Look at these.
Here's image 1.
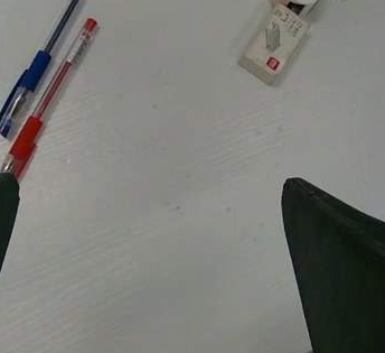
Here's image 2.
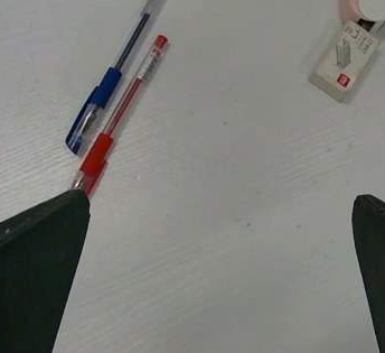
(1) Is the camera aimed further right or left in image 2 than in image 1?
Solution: Left.
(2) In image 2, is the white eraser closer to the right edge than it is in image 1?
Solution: Yes.
